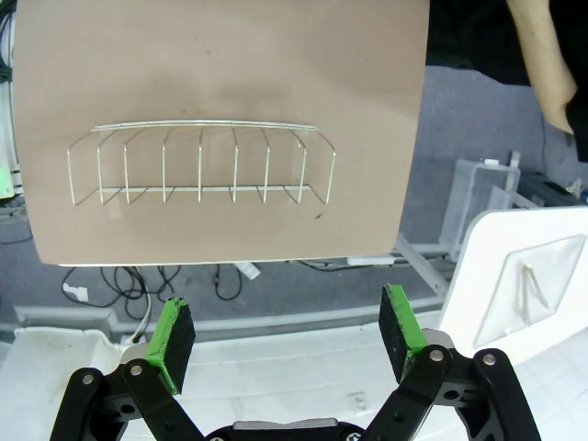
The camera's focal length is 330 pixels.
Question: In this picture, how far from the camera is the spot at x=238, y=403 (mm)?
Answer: 1314

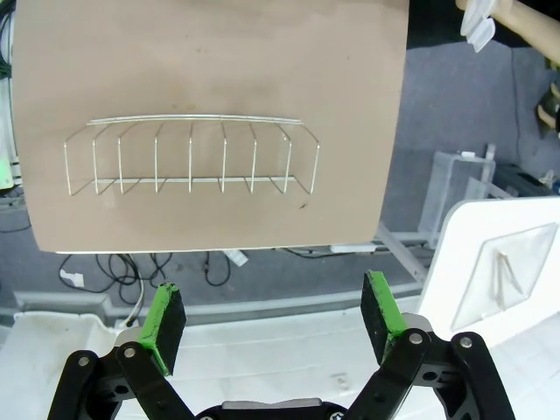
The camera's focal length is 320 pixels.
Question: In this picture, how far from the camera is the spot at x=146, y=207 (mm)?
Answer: 444

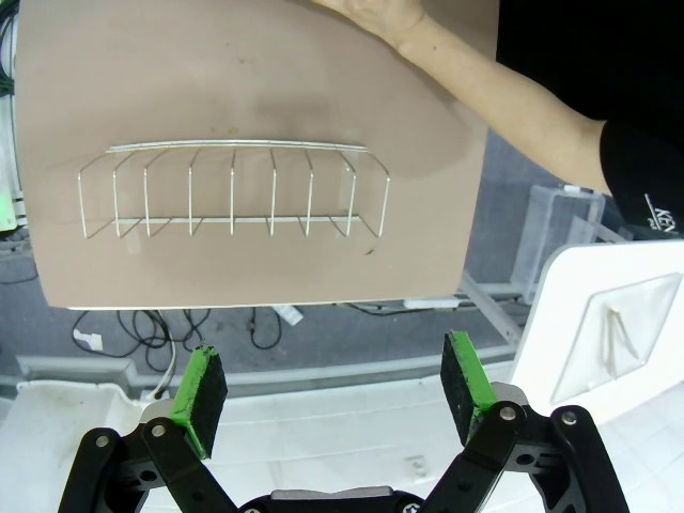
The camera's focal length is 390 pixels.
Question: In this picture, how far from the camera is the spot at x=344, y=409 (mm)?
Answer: 1629

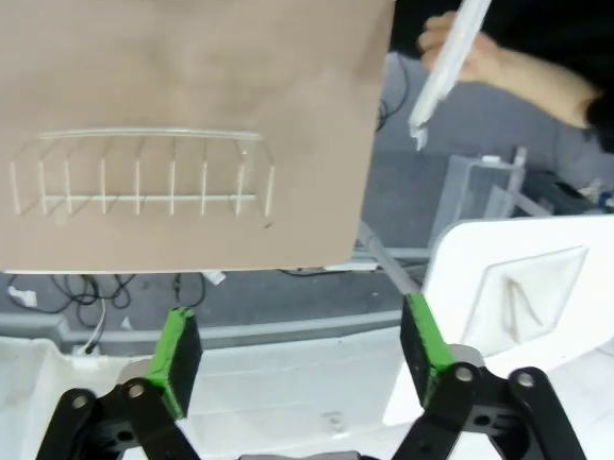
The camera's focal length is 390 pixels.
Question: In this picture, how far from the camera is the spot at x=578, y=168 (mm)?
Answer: 1911

